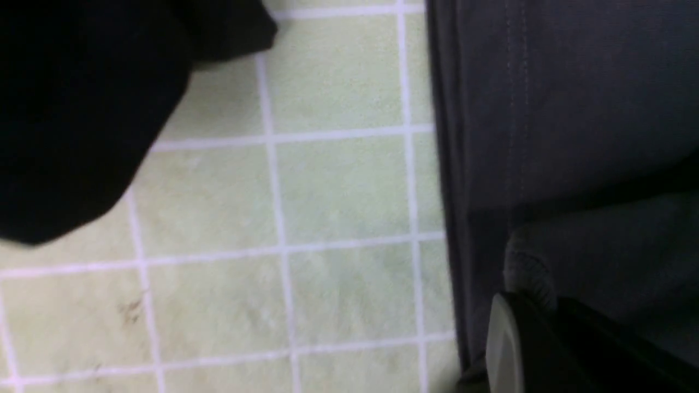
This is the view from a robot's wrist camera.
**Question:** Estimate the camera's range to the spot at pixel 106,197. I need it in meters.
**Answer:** 0.11 m

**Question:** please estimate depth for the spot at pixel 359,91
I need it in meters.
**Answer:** 0.17 m

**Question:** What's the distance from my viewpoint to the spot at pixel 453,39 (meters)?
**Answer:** 0.16 m

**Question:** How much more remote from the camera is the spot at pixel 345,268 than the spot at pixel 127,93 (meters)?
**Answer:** 0.07 m

